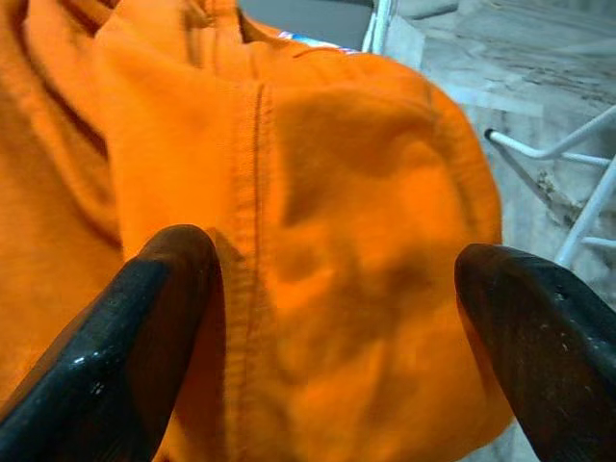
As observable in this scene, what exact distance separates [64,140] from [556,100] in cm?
124.7

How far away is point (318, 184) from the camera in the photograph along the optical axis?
0.105m

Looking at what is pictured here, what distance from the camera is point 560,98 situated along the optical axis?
3.497 feet

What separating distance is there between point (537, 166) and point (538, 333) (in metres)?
1.047

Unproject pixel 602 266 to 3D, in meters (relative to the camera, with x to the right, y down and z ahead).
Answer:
(0.634, 0.077, 0.853)

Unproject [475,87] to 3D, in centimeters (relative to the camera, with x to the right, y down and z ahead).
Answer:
(45.4, -40.5, 108.8)

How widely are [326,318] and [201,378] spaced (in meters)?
0.032

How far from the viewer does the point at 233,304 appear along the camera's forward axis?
97mm

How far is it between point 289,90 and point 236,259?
0.154 ft

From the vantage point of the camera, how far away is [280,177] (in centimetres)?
10.1

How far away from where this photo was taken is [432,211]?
110mm

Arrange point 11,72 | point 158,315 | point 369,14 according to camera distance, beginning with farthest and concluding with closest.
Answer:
point 369,14
point 11,72
point 158,315

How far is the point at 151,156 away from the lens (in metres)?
0.105

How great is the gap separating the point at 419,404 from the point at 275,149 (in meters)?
0.074

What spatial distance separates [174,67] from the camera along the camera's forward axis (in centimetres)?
11.0

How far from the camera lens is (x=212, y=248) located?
0.096 meters

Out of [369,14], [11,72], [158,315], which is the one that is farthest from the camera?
[369,14]

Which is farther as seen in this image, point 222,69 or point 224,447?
point 222,69

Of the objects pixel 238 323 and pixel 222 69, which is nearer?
pixel 238 323

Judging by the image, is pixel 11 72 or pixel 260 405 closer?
pixel 260 405

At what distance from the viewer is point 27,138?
113mm

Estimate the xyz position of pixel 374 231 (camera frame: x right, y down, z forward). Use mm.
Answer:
(16, 0, 102)

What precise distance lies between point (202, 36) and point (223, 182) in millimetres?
78
